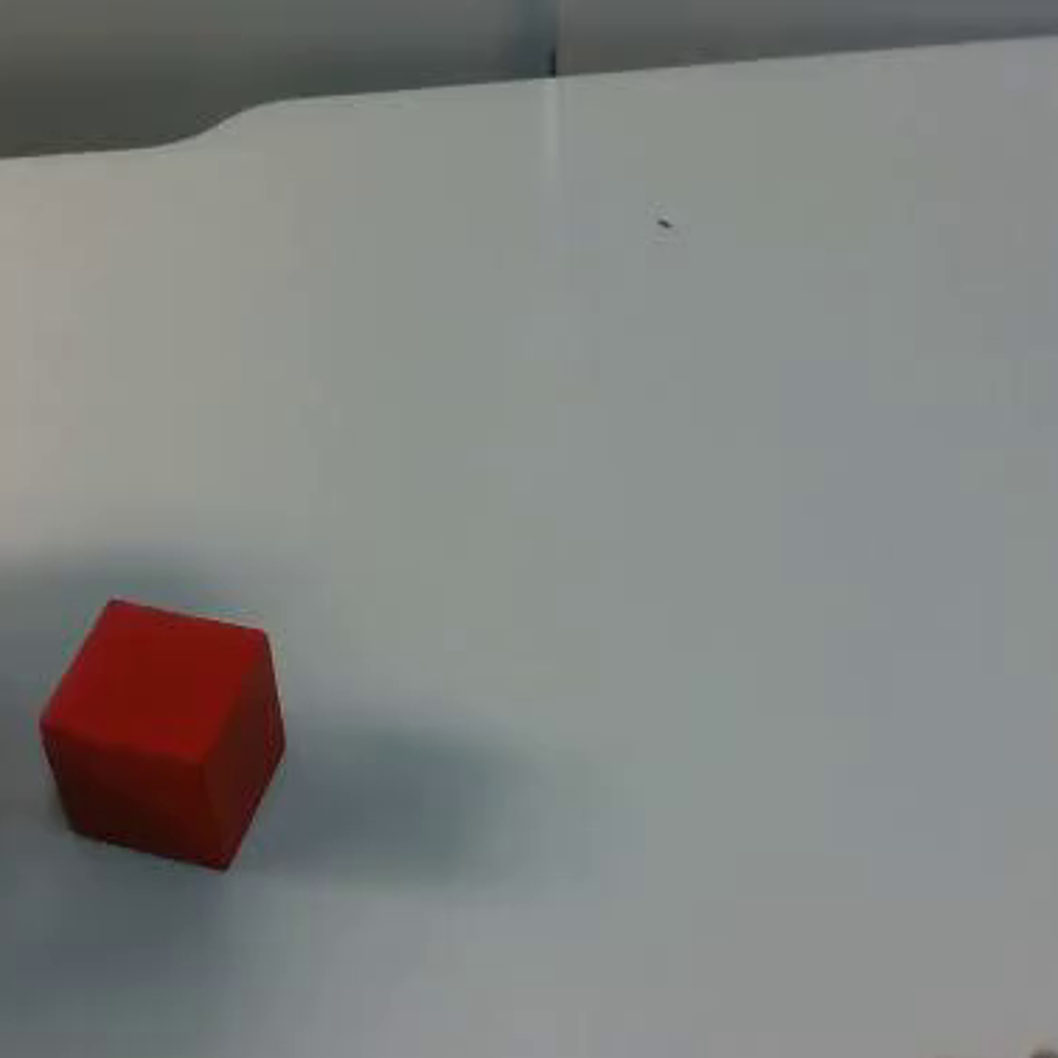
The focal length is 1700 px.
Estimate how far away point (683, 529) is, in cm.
56.5
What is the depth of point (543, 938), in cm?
46.4
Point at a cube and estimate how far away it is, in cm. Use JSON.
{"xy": [166, 731], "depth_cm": 45.6}
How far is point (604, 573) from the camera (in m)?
0.554
